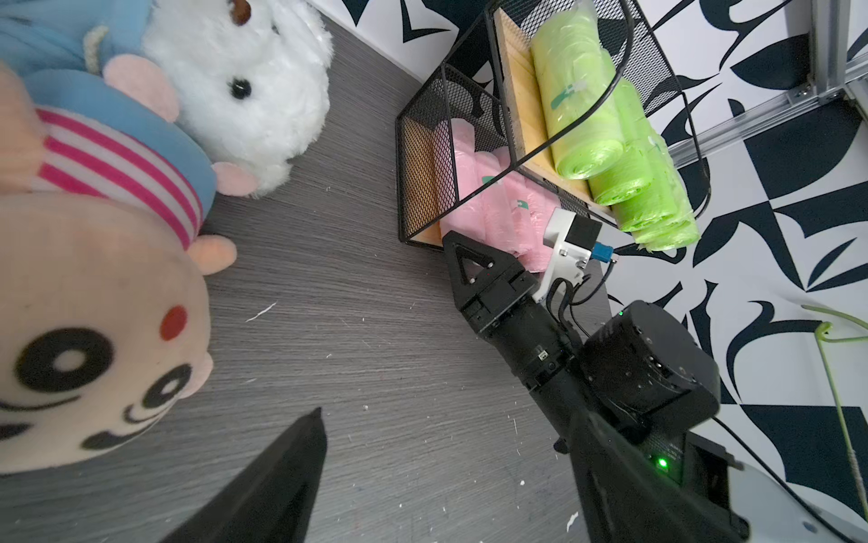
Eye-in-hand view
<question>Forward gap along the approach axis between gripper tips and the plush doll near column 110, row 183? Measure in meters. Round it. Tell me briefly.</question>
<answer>Around 0.08 metres to go.</answer>
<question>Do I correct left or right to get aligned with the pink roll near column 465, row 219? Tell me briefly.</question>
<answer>Right!</answer>
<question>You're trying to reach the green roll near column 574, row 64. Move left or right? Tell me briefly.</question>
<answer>Should be right.</answer>
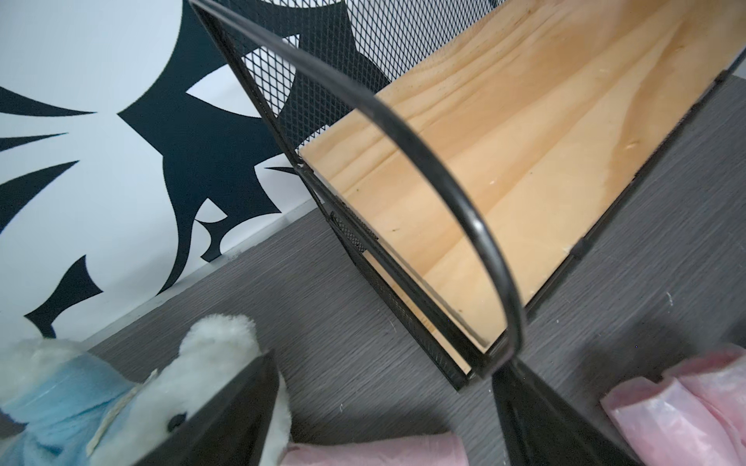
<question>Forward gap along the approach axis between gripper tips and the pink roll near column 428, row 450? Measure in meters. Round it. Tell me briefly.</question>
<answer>Around 0.04 metres to go.</answer>
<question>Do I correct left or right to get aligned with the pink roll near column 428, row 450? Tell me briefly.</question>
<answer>Right!</answer>
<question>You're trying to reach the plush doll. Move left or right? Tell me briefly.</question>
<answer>Should be left.</answer>
